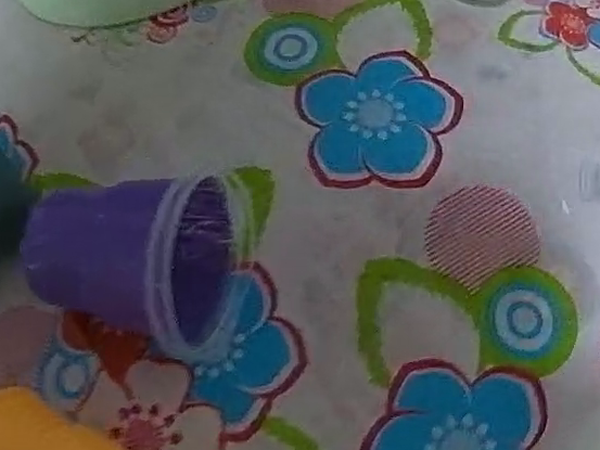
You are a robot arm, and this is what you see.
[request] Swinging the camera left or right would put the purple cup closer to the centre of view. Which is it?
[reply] left
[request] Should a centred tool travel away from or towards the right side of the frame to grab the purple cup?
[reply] away from
